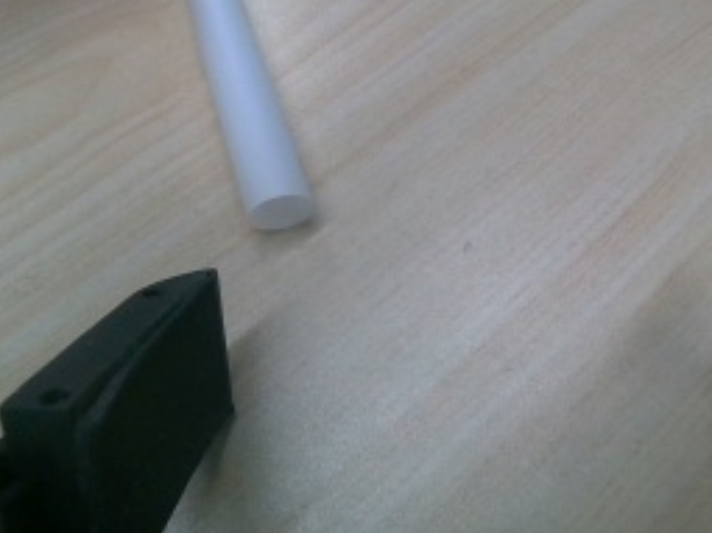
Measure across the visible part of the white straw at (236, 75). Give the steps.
Actual size: about 1.2 cm
Edges: (211, 84), (264, 66)
Size in the image = sqrt((264 - 211)^2 + (84 - 66)^2) = 56 px
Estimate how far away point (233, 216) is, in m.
0.120
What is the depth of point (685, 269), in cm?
11.5
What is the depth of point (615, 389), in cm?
10.4
